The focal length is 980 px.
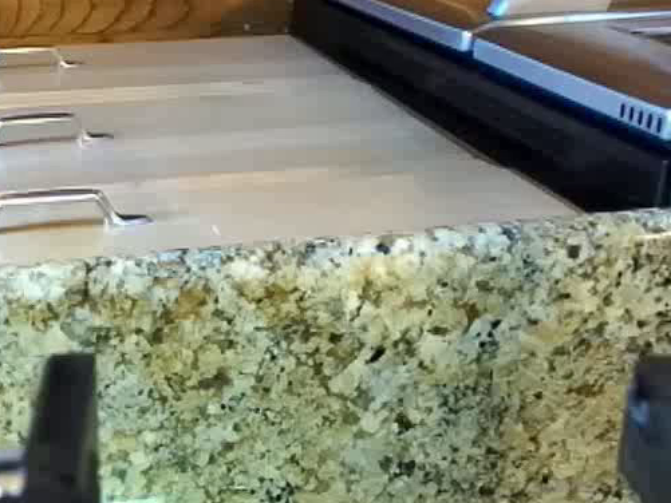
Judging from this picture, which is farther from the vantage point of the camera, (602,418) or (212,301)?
(602,418)

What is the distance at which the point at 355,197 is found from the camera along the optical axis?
2.221 ft

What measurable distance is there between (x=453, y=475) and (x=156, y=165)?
1.094 ft

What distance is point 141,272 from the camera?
0.536 meters

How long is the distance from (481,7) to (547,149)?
29.4cm

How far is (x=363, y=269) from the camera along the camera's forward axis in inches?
22.65

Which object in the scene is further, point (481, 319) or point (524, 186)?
point (524, 186)

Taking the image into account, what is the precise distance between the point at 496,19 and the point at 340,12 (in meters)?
0.375

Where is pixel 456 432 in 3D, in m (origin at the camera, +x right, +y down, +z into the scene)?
(0.075, 0.117, 0.642)

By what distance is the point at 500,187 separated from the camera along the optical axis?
70.9 centimetres

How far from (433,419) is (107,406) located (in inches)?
8.17

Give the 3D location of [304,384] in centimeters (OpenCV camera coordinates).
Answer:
(-1.9, 8.0, 59.2)

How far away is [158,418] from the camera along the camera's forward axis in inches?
22.36

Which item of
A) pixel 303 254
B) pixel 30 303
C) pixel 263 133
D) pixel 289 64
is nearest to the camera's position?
pixel 30 303

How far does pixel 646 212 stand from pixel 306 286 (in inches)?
8.86

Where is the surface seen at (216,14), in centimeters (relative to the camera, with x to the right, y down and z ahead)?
(-18.1, -35.4, 147.7)

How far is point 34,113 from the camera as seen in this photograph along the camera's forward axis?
0.944 meters

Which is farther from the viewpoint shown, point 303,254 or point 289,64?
point 289,64

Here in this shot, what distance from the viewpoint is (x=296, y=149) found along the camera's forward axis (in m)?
0.833

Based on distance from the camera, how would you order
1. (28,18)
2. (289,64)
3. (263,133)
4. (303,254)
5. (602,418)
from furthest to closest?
(28,18) > (289,64) > (263,133) > (602,418) > (303,254)

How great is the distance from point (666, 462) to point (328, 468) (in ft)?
1.570

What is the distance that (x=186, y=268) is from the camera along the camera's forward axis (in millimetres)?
544

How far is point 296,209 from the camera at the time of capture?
2.116ft
